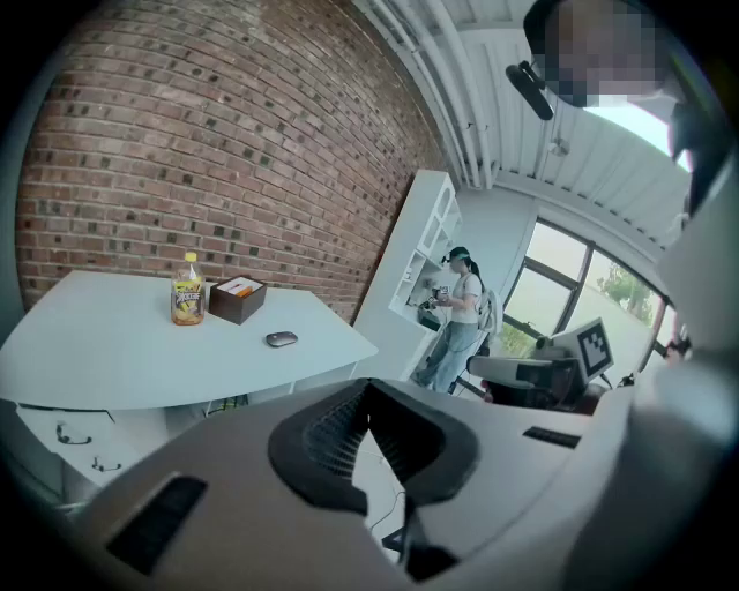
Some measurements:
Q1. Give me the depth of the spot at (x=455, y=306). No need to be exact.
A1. 1.34 m.

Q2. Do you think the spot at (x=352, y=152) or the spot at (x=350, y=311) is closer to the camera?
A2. The spot at (x=352, y=152).

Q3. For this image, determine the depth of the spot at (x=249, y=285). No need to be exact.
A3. 0.60 m.

